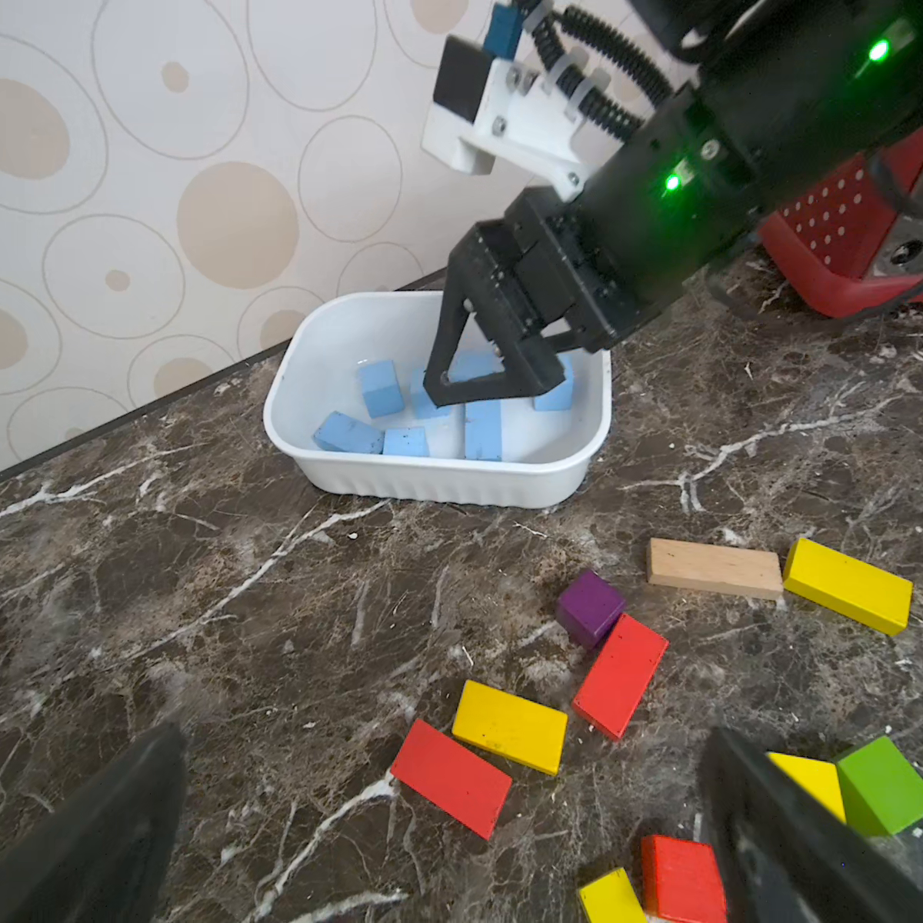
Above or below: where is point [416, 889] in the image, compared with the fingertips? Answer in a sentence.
Point [416, 889] appears below the fingertips in the image.
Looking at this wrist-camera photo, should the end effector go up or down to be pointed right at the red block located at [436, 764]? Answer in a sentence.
Nudge it down.
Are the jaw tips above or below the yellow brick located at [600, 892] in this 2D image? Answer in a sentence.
In the 2D image, the jaw tips are above the yellow brick located at [600, 892].
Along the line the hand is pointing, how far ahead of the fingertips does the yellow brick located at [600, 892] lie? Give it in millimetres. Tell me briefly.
Estimated 68mm.
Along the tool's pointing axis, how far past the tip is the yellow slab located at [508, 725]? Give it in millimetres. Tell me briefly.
131mm from the fingertips.
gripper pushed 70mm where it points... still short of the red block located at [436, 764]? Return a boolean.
true
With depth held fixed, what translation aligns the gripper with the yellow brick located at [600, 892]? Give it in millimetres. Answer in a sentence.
Shift 74mm to the right and 192mm down.
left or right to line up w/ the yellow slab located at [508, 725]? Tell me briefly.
Hmm, right.
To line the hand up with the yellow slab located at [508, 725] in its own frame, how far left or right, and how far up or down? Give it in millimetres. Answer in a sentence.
Move the gripper 36mm to the right and 165mm down.
